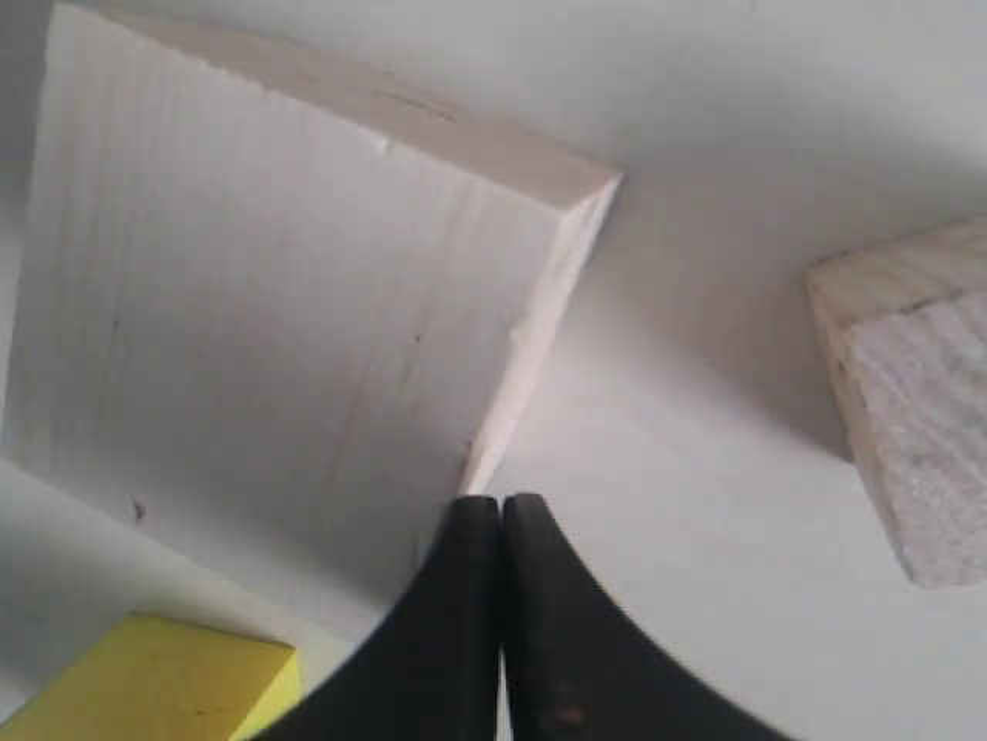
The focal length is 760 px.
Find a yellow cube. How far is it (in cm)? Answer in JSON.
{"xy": [156, 680], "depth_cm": 22.6}
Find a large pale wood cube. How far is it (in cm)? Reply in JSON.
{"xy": [295, 295], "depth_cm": 11.3}
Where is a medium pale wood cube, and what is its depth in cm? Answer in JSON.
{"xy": [913, 419], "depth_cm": 12.2}
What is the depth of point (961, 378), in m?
0.118
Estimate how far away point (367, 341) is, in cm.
11.3
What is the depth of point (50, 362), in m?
0.128
